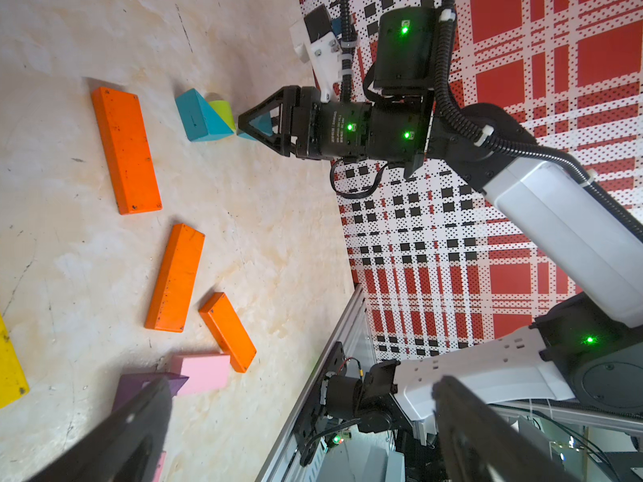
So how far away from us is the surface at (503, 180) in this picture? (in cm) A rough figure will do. Roughly 26 centimetres.
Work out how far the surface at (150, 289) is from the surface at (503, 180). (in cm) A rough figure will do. I get 32 centimetres.
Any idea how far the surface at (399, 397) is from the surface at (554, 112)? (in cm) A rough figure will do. Best guess: 51 centimetres.
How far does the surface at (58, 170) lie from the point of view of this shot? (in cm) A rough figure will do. Roughly 17 centimetres from the viewpoint.
